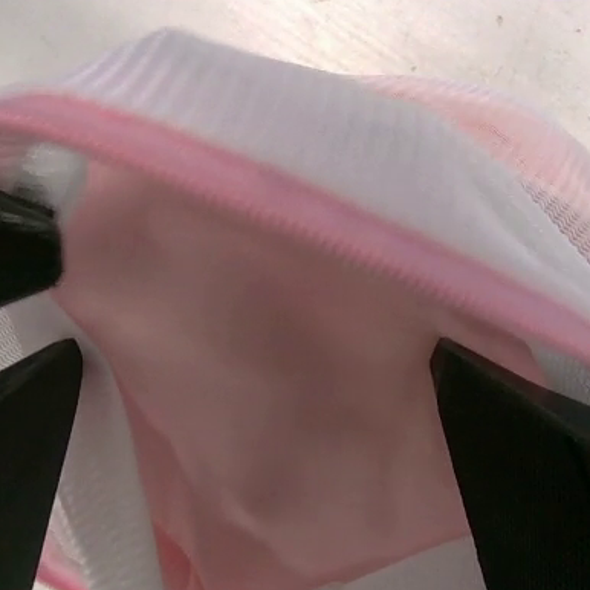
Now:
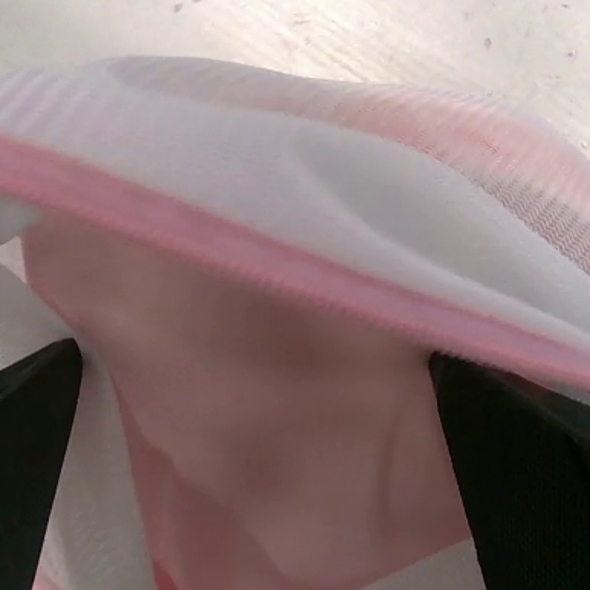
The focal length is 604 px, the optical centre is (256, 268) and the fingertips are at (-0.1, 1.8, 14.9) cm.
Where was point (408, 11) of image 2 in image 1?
out of view
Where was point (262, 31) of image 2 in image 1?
[284, 8]
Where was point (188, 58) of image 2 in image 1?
[214, 34]
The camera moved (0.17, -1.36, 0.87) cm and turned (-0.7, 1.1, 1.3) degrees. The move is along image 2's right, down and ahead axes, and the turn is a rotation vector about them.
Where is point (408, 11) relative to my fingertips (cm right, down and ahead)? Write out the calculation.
Match in image 1: out of view, so can't triangulate
Depth by eye ≈ 17.0 cm
Right of the camera = (x - centre x) · depth / focal length = (408 - 256) · 17.0 / 604 = 4.3 cm
Down from the camera = (y - centre y) · depth / focal length = (11 - 268) · 17.0 / 604 = -7.2 cm
From the fingertips = (right, down, depth) - fingertips = (4.3, -7.2, 17.0) - (-0.1, 1.8, 14.9) = (4.4, -9.0, 2.1) cm
Would closing now pinch that exact spot? no
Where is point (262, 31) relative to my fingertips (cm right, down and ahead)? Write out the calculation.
Match in image 1: (284, 8)
Lens distortion: small
Without the rotation = (284, 8) rotated by (0.7, -1.1, -1.3) degrees = (266, -1)
Disparity in y = -1 - 31 = -32 px
Pixels from centre = -1 - 268 = -269 px
Depth = (focal length · move down - pixels from centre · move ahead) / disparity = (604 · (-1.36) - (-269) · 0.87) / (-32) = (-821.44 - (-234.03)) / (-32) = -587.41 / (-32) = 18.4 cm
Right of the camera = (x - centre x) · depth / focal length = (262 - 256) · 18.4 / 604 = 0.2 cm
Down from the camera = (y - centre y) · depth / focal length = (31 - 268) · 18.4 / 604 = -7.2 cm
From the fingertips = (right, down, depth) - fingertips = (0.2, -7.2, 18.4) - (-0.1, 1.8, 14.9) = (0.3, -9.0, 3.5) cm
Would closing now pinch that exact spot? no
